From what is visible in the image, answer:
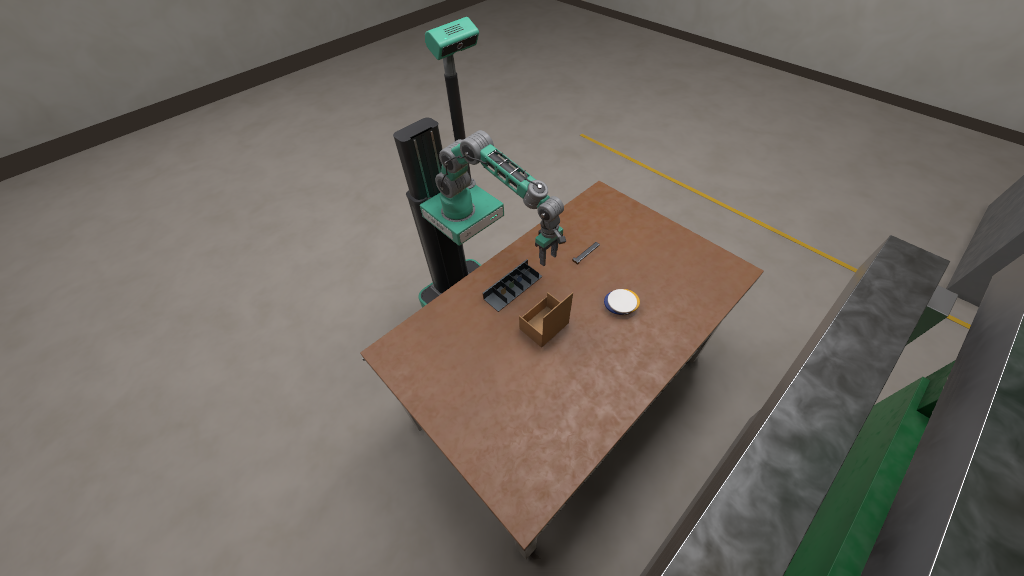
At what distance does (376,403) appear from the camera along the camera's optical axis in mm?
2419

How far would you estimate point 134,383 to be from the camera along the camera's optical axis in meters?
2.553

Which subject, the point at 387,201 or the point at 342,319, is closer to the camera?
the point at 342,319

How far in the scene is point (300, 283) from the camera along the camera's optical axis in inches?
118.34

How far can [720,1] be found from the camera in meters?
4.993

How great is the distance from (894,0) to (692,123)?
2187 mm

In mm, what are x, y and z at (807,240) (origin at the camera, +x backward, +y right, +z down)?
(-3098, 2229, -358)

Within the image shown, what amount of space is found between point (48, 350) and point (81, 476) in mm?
1083

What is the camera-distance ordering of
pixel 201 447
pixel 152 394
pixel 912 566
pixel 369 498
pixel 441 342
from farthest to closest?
pixel 152 394, pixel 201 447, pixel 369 498, pixel 441 342, pixel 912 566

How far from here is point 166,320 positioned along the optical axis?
2.841 metres

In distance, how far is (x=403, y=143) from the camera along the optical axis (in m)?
1.745

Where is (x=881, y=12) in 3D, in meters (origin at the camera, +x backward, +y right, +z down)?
(-4.062, 3.655, -2.726)

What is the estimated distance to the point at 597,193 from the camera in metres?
2.259

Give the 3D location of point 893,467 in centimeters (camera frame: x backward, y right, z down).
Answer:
(-114.8, 106.6, 50.2)

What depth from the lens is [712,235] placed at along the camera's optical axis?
3.163 metres

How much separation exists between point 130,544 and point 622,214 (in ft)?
9.691

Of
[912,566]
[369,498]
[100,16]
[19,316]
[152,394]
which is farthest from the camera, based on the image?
[100,16]

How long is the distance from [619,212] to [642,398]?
3.368 feet

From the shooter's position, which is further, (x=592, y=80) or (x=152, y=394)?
(x=592, y=80)

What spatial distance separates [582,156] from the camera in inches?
151.29

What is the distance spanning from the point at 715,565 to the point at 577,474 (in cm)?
72.0

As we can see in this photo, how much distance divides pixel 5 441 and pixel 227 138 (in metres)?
3.071

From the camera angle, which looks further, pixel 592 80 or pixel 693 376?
pixel 592 80
